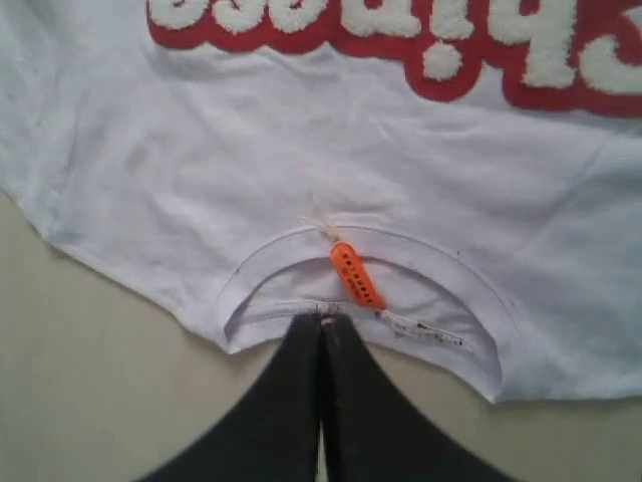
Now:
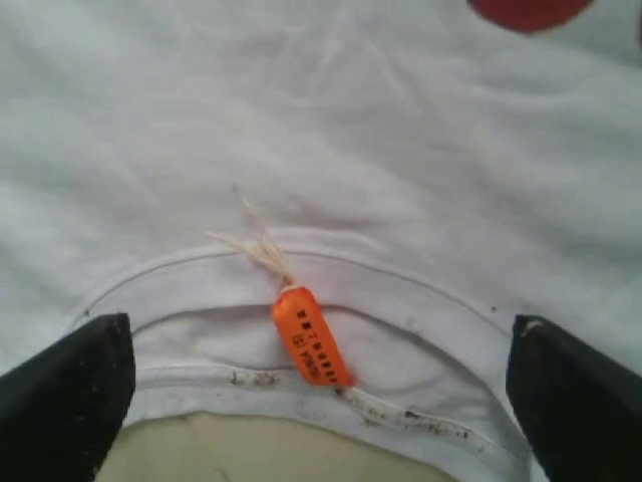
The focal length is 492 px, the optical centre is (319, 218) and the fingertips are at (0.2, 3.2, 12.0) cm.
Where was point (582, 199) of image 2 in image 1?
[493, 183]
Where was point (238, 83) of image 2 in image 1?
[308, 141]
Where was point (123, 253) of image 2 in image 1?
[257, 235]
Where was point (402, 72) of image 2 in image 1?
[388, 128]
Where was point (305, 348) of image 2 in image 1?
[349, 277]
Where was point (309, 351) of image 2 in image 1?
[352, 279]
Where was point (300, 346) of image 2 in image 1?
[346, 275]
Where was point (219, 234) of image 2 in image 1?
[303, 219]
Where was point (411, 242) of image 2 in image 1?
[405, 216]
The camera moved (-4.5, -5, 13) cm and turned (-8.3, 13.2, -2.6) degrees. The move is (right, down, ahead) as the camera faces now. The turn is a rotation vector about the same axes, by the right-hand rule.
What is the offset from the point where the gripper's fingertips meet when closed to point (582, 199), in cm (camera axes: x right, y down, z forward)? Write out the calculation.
In image 1: (493, 183)
Lens distortion: small
Corrected for the turn = (493, 183) rotated by (8.3, -13.2, 2.6) degrees = (378, 119)
Parallax in x = 378 - 582 = -204 px
Pixels from centre = 378 - 319 = 59 px
Depth = (focal length * move right - pixels from centre * move ahead) / parallax = (492 * (-4.5) - 59 * 13) / (-204) = (-2214 - 767) / (-204) = -2981 / (-204) = 14.6 cm
Right of the camera = (x - centre x) * depth / focal length = (582 - 319) * 14.6 / 492 = 7.8 cm
Down from the camera = (y - centre y) * depth / focal length = (199 - 218) * 14.6 / 492 = -0.6 cm
Offset = (right, down, depth) - fingertips = (7.8, -0.6, 14.6) - (0.2, 3.2, 12.0) = (7.6, -3.8, 2.6) cm
Between the fingers? no
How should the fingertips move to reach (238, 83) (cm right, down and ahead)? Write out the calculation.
In image 1: (308, 141)
Lens distortion: small
Corrected for the turn = (308, 141) rotated by (8.3, -13.2, 2.6) degrees = (195, 59)
Parallax in x = 195 - 238 = -43 px
Pixels from centre = 195 - 319 = -124 px
Depth = (focal length * move right - pixels from centre * move ahead) / parallax = (492 * (-4.5) - (-124) * 13) / (-43) = (-2214 - (-1612)) / (-43) = -602 / (-43) = 14.0 cm
Right of the camera = (x - centre x) * depth / focal length = (238 - 319) * 14.0 / 492 = -2.3 cm
Down from the camera = (y - centre y) * depth / focal length = (83 - 218) * 14.0 / 492 = -3.8 cm
Offset = (right, down, depth) - fingertips = (-2.3, -3.8, 14.0) - (0.2, 3.2, 12.0) = (-2.5, -7.0, 2.0) cm
Between the fingers? no
